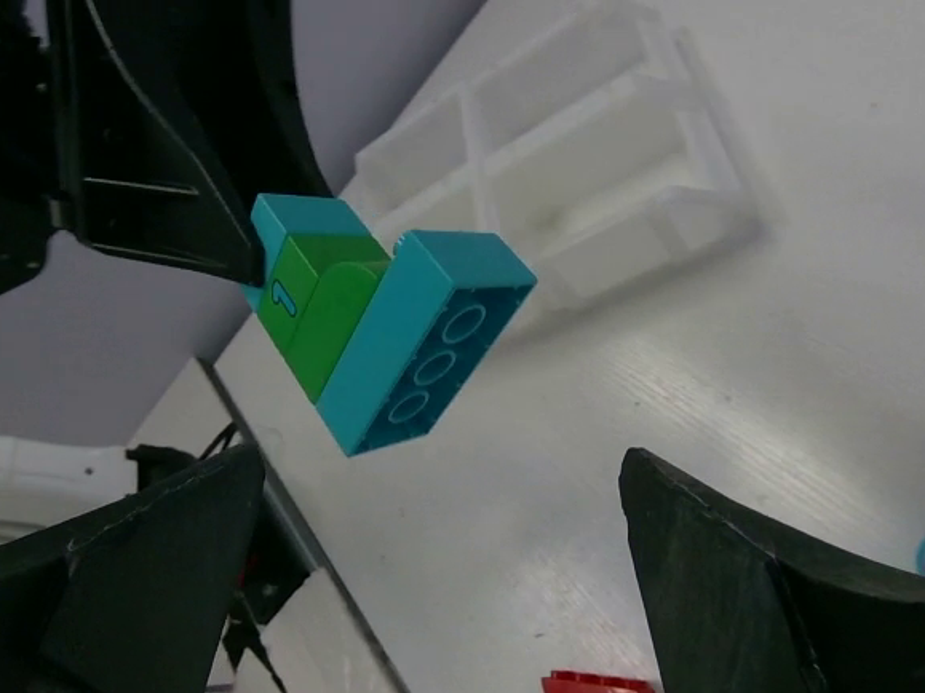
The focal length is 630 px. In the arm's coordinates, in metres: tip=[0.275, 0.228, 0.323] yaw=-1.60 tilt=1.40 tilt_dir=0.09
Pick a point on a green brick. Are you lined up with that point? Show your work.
Green brick: pixel (309, 256)
Where the gripper would land, going straight down: (737, 609)
Offset right in the picture ≈ -0.029 m
Offset up in the picture ≈ 0.057 m
Picture right, in the arm's axes = (cos(yaw), sin(yaw)) = (cos(-1.60), sin(-1.60)) = (-0.029, -1.000)
Picture up, in the arm's axes = (-sin(yaw), cos(yaw)) = (1.000, -0.029)
Move = offset right × picture right + offset up × picture up = -0.029 × (-0.029, -1.000) + 0.057 × (1.000, -0.029) = (0.058, 0.027) m
Goal = tip + move = (0.275, 0.228) + (0.058, 0.027) = (0.333, 0.255) m
Length of the move = √(0.058² + 0.027²) = 0.064 m
Lined up (within 0.02 m)? 0.064 ≥ 0.02, so no
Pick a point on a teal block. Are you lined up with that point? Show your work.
Teal block: pixel (451, 291)
Where the gripper would land, going straight down: (737, 609)
Offset right in the picture ≈ 0.018 m, ignoring height (the point only appears left of the landing spot because of the viewpoint)
Offset up in the picture ≈ 0.029 m
Picture right, in the arm's axes = (cos(yaw), sin(yaw)) = (cos(-1.60), sin(-1.60)) = (-0.029, -1.000)
Picture up, in the arm's axes = (-sin(yaw), cos(yaw)) = (1.000, -0.029)
Move = offset right × picture right + offset up × picture up = 0.018 × (-0.029, -1.000) + 0.029 × (1.000, -0.029) = (0.028, -0.019) m
Goal = tip + move = (0.275, 0.228) + (0.028, -0.019) = (0.303, 0.209) m
Length of the move = √(0.028² + (-0.019)²) = 0.034 m
Lined up (within 0.02 m)? 0.034 ≥ 0.02, so no
